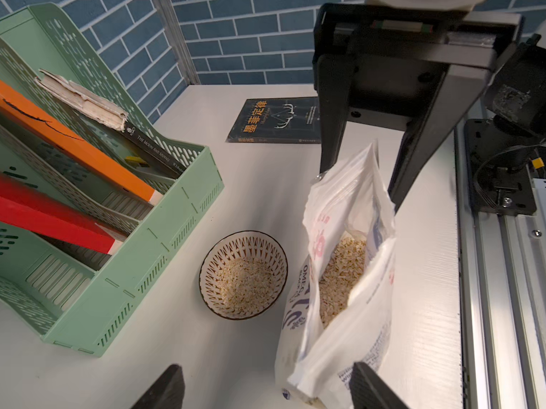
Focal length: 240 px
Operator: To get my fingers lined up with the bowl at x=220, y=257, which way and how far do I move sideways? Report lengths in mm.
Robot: 64 millimeters left.
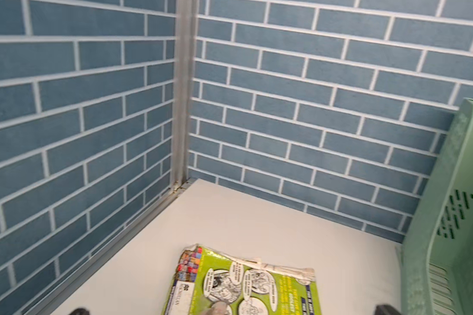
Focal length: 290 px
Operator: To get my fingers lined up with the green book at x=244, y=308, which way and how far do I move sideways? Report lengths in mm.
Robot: 15 millimeters right.
